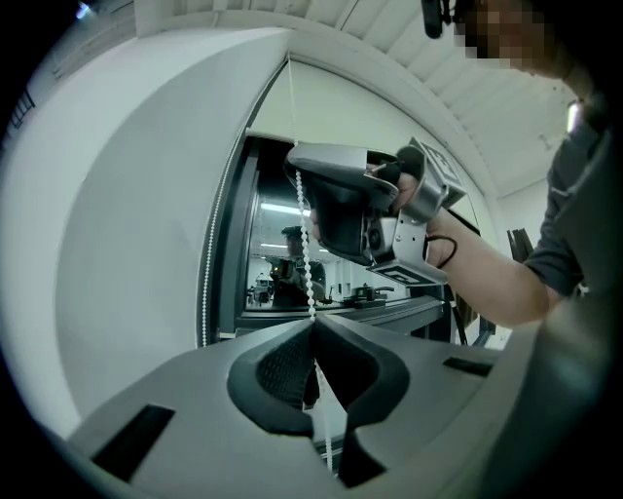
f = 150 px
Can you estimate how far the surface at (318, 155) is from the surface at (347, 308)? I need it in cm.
41.9 centimeters
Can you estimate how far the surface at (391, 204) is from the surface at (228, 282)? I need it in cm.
31.1 centimeters
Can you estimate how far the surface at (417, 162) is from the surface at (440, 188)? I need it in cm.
3.6 centimeters
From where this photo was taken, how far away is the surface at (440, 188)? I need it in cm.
9.5 centimeters
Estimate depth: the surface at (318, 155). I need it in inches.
4.7 inches
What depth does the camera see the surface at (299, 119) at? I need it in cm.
36.3 centimeters
